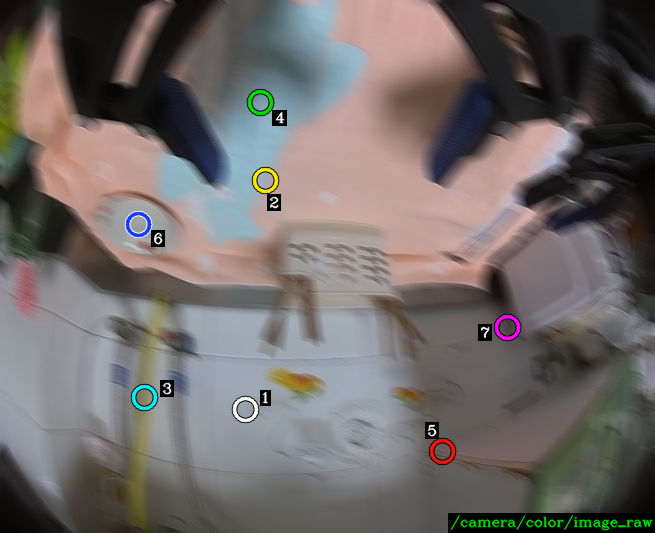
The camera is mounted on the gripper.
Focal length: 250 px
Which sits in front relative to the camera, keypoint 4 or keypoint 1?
keypoint 4

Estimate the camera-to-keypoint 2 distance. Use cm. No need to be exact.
36

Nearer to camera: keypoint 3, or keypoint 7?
keypoint 3

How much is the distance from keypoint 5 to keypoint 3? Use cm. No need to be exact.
61

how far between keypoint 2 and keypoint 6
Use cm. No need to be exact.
29

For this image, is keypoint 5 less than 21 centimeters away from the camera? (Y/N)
N

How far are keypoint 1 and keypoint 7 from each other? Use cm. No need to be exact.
74

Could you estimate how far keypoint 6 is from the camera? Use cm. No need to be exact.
40

